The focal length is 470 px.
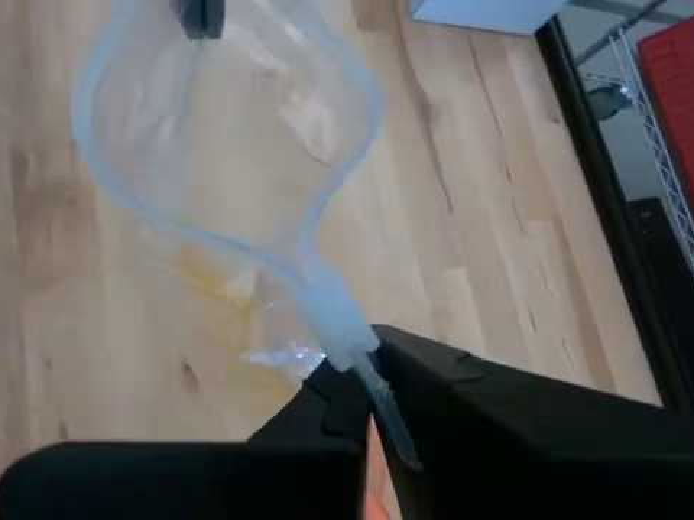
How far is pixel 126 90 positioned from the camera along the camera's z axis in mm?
306

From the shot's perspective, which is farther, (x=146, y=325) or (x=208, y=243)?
(x=208, y=243)

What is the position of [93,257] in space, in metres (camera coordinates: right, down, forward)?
(-0.151, -0.001, 0.269)

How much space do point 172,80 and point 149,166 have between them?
0.069 metres

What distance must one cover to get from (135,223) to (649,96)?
1.371 meters

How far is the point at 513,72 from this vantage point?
1.596 feet

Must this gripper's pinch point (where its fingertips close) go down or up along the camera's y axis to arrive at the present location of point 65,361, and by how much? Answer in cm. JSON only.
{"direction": "down", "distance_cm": 3.7}

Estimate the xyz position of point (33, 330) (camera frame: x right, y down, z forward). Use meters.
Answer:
(-0.172, 0.039, 0.246)

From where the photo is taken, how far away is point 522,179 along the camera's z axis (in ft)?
1.466

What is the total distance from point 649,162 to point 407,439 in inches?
54.55

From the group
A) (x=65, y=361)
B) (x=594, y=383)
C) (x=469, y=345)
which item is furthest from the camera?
(x=594, y=383)

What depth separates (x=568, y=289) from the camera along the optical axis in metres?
0.432

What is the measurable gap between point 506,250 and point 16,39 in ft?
1.290

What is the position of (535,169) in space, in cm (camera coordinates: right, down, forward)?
(18.1, -8.7, 45.9)

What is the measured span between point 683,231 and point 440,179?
105.0cm

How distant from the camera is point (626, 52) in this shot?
125.3 cm

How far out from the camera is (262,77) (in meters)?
0.347

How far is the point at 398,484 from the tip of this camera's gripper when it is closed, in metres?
0.034

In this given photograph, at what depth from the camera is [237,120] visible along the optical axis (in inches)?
13.05

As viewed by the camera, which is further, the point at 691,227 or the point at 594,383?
the point at 691,227

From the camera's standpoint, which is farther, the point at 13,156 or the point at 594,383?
the point at 594,383

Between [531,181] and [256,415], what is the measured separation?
0.331 m

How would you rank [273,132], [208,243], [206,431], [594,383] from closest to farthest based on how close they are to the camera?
[206,431] < [208,243] < [273,132] < [594,383]

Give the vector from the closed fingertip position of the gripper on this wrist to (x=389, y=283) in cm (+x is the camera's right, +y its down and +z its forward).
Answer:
(2.7, -0.1, 24.3)

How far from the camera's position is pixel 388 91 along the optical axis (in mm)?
406

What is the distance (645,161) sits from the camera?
4.023 ft

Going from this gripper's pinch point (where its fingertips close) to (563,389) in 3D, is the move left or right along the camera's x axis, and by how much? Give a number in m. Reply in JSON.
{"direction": "right", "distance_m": 0.023}
